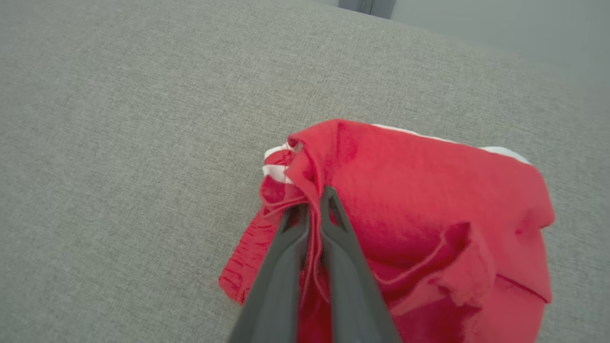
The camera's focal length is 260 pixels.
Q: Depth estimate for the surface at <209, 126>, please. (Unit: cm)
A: about 19.7 centimeters
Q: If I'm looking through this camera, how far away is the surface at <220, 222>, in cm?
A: about 17.2 centimeters
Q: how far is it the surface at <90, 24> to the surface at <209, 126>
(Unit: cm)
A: about 18.6 centimeters
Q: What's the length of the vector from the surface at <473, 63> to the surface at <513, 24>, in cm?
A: about 35.2 centimeters
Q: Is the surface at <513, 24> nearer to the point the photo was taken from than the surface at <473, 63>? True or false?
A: false
